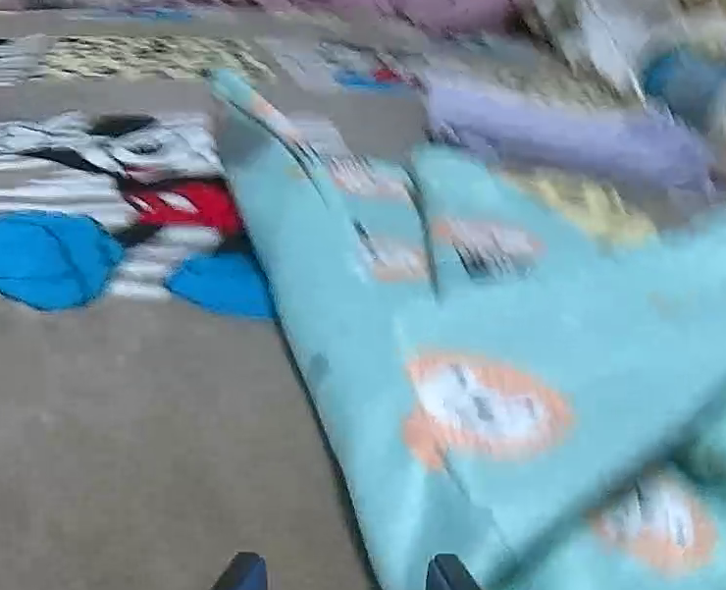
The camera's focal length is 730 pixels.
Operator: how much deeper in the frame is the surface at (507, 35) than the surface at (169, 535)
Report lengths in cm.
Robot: 131.7 cm
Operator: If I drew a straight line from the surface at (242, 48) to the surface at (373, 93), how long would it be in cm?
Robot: 26.4 cm
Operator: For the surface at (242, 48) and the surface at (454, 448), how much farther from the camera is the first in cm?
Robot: 72.5 cm
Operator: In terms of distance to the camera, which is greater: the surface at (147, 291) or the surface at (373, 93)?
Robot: the surface at (373, 93)
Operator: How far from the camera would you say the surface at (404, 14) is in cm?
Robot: 143.5 cm
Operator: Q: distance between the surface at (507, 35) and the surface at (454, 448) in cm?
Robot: 147.2 cm
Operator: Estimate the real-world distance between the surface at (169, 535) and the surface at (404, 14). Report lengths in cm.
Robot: 140.4 cm
